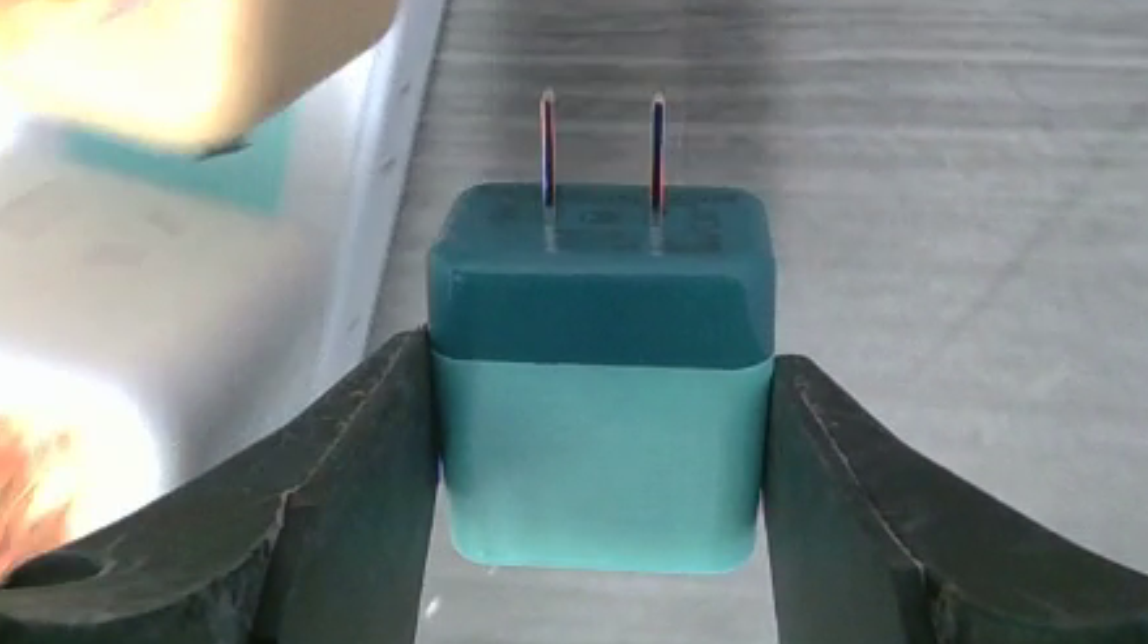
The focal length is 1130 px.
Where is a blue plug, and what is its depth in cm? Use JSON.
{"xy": [598, 282], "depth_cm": 12.9}
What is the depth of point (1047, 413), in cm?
20.4
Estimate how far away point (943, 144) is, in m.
0.190
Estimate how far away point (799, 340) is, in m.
0.204
